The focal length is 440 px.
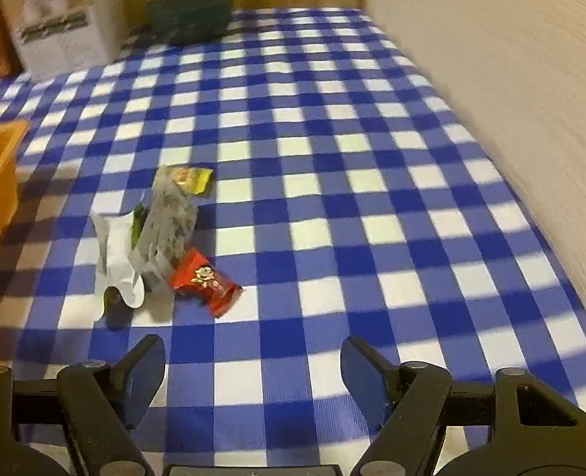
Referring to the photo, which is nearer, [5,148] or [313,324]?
[313,324]

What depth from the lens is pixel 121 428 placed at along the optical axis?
67mm

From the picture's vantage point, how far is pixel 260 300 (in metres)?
0.29

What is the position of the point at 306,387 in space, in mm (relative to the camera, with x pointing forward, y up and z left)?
(244, -85, -8)

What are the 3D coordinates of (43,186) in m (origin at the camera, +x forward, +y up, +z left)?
(0.374, 0.050, 0.237)

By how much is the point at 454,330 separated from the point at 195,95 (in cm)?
36.8

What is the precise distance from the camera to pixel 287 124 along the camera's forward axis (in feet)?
1.40

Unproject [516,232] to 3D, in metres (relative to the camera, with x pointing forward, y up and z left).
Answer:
(0.323, 0.004, -0.178)

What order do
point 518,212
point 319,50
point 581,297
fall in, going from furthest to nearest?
point 319,50 → point 518,212 → point 581,297

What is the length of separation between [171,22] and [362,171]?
36.6cm

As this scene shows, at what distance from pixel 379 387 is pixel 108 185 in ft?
1.10

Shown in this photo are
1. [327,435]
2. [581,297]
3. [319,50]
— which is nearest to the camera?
[327,435]

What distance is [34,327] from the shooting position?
0.874 feet

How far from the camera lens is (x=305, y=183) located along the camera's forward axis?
14.42 inches

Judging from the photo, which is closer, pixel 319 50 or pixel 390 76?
pixel 390 76

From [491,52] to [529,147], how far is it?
0.327ft

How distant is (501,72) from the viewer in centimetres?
35.0

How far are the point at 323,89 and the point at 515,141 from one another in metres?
0.22

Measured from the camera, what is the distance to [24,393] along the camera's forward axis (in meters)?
0.08

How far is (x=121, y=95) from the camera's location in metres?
0.48

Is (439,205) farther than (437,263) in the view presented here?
Yes

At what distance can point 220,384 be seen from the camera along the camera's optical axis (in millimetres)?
244

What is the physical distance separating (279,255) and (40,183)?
249mm
